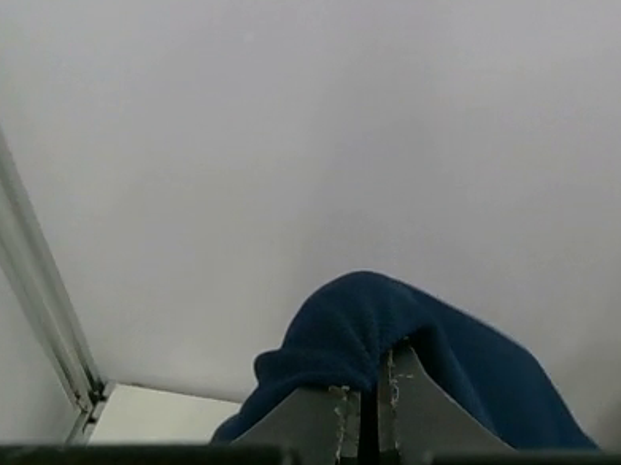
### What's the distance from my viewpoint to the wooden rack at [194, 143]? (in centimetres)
can't see any wooden rack

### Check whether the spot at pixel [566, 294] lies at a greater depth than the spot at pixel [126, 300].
no

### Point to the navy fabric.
[397, 330]

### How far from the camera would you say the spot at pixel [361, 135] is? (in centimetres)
44.2 centimeters

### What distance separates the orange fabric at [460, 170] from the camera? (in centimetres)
can't see any orange fabric

